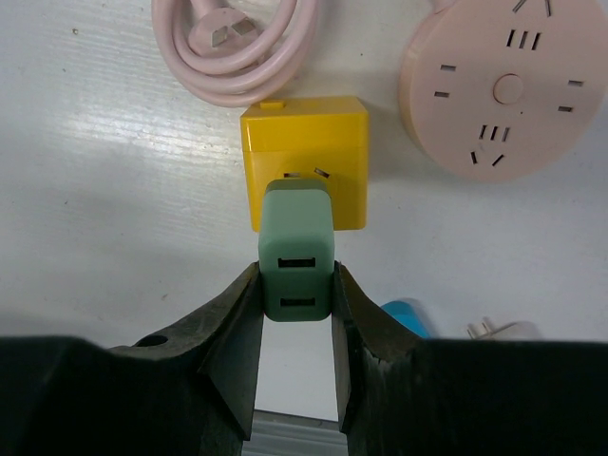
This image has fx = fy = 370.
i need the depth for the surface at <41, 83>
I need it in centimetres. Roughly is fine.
21 centimetres
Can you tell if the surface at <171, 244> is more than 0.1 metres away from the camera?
yes
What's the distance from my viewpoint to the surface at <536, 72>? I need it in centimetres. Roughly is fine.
18 centimetres
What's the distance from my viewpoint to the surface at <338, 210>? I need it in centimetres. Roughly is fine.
19 centimetres
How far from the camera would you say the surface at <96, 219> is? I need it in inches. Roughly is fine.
10 inches
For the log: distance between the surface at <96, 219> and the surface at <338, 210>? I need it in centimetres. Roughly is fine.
17 centimetres
